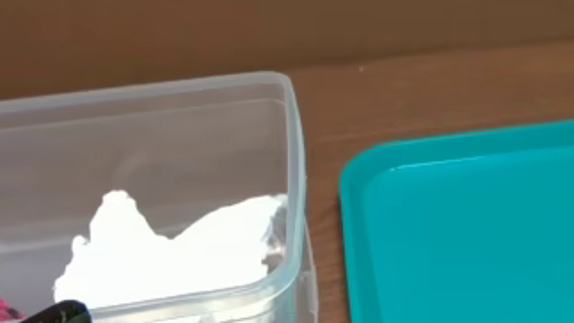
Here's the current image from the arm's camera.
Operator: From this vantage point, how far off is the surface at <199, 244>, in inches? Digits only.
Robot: 12.0
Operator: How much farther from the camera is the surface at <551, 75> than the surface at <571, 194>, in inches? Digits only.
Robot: 6.2
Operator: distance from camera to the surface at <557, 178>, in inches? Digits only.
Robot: 15.2
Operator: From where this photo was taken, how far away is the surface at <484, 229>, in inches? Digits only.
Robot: 14.1
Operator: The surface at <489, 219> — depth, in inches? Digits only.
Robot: 14.3
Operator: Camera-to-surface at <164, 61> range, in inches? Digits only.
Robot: 24.9
